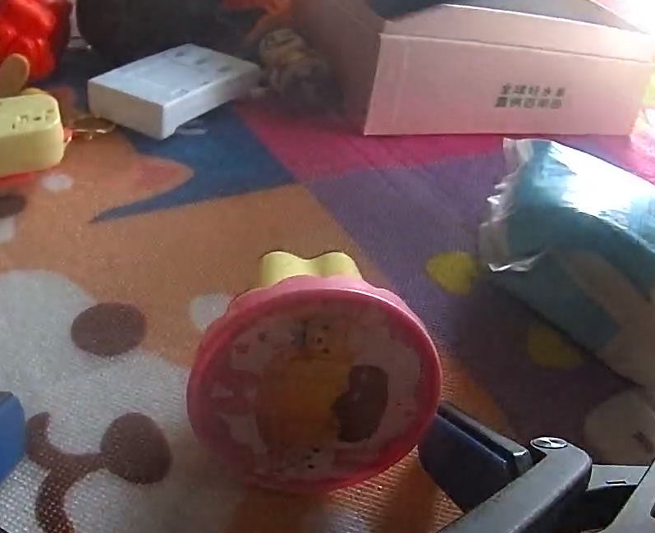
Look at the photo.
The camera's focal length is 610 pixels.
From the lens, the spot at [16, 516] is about 11.9cm away.
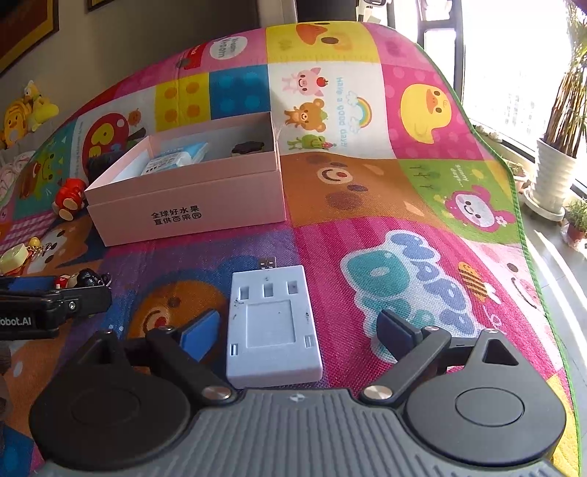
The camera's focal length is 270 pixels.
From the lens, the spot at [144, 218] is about 22.8cm away.
